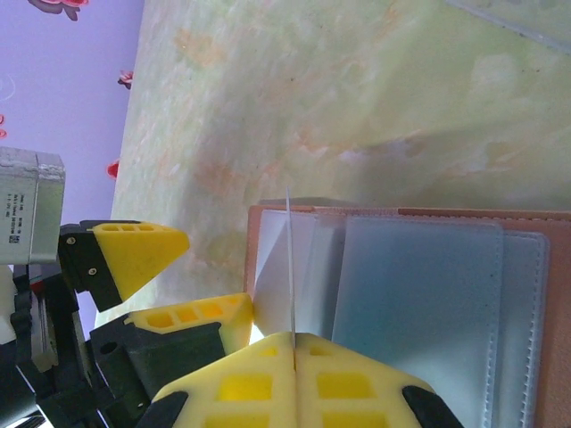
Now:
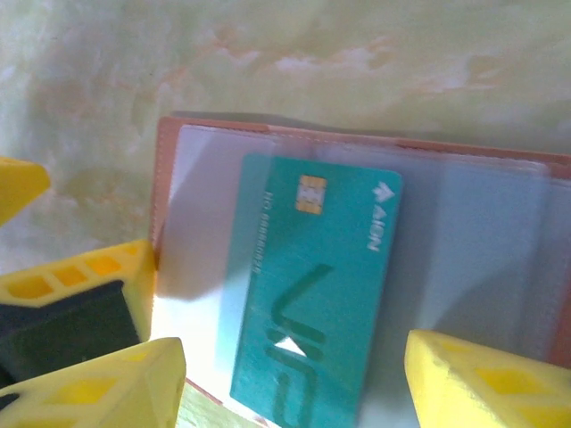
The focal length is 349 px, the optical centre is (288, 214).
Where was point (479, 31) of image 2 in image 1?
[494, 121]
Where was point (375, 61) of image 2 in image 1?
[411, 150]
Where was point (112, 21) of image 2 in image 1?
[236, 130]
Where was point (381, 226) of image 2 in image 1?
moved
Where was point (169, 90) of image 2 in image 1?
[268, 178]
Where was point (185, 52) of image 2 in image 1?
[279, 149]
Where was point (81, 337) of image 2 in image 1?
[186, 366]
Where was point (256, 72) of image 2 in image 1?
[325, 163]
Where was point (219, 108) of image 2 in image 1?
[300, 191]
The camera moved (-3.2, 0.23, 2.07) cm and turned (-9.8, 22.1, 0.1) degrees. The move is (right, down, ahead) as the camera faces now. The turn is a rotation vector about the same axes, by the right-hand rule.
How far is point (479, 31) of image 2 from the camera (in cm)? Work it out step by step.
Same point in image 1: (494, 121)
Lens distortion: small
With the camera's turn undone = (494, 121) rotated by (9.8, -22.1, -0.1) degrees = (346, 70)
Parallax in x = 346 - 479 = -133 px
Pixels from centre = 346 - 288 = 58 px
Depth = (focal length * move right - pixels from centre * move ahead) / parallax = (349 * (-3.2) - 58 * 2.07) / (-133) = (-1116.8 - 120.06) / (-133) = -1236.86 / (-133) = 9.3 cm
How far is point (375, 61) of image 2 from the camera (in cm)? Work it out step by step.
Same point in image 1: (411, 150)
Lens distortion: small
With the camera's turn undone = (411, 150) rotated by (9.8, -22.1, -0.1) degrees = (273, 91)
Parallax in x = 273 - 375 = -102 px
Pixels from centre = 273 - 288 = -15 px
Depth = (focal length * move right - pixels from centre * move ahead) / parallax = (349 * (-3.2) - (-15) * 2.07) / (-102) = (-1116.8 - (-31.05)) / (-102) = -1085.75 / (-102) = 10.6 cm
